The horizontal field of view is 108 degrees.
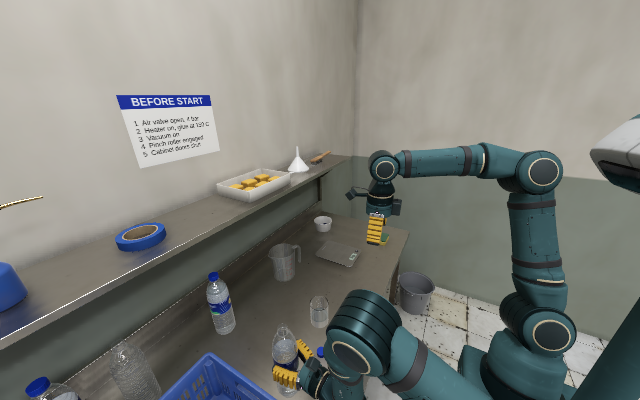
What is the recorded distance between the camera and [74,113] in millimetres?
594

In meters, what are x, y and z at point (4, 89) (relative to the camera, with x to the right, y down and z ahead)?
(-0.664, -0.232, 0.498)

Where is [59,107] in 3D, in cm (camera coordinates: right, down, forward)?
(-62.7, -22.3, 57.0)

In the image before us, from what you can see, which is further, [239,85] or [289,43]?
[289,43]

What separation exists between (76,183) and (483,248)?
244.7cm

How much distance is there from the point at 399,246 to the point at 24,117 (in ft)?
4.867

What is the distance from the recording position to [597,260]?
64.07 inches

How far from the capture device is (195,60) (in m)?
0.827

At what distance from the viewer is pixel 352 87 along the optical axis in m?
1.976

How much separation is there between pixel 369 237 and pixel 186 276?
0.770m

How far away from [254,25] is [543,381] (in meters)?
1.474

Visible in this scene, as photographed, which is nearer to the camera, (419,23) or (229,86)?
(229,86)

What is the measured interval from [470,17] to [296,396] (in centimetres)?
218.8

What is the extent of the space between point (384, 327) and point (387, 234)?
1.158 metres

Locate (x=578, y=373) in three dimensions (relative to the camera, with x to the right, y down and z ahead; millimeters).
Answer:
(1706, 1145, 1563)

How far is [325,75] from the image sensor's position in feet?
5.179

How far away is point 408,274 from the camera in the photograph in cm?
212.4

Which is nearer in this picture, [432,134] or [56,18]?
[56,18]

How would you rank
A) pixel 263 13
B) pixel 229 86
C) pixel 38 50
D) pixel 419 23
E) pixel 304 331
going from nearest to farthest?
pixel 38 50
pixel 304 331
pixel 229 86
pixel 263 13
pixel 419 23

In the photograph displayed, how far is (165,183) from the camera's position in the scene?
0.814m

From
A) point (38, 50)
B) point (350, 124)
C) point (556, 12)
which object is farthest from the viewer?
point (350, 124)

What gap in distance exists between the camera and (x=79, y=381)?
682 mm

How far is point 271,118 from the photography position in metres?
1.207
